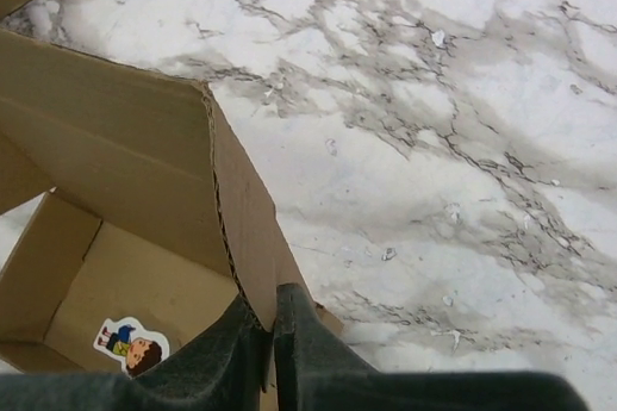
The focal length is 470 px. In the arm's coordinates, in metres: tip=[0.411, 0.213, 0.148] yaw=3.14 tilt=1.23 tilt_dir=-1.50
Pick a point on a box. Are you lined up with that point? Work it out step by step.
Box: at (122, 256)
Where the gripper would land, going straight down: (271, 289)
Offset right in the picture ≈ -0.125 m
Offset up in the picture ≈ 0.053 m
Picture right, in the arm's axes = (cos(yaw), sin(yaw)) = (cos(3.14), sin(3.14)) = (-1.000, 0.002)
Picture up, in the arm's axes = (-sin(yaw), cos(yaw)) = (-0.002, -1.000)
Move = offset right × picture right + offset up × picture up = -0.125 × (-1.000, 0.002) + 0.053 × (-0.002, -1.000) = (0.125, -0.053) m
Target = tip + move = (0.411, 0.213) + (0.125, -0.053) = (0.536, 0.160) m
Length of the move = √(0.125² + (-0.053)²) = 0.136 m
Lined up (within 0.02 m)? 0.136 ≥ 0.02, so no
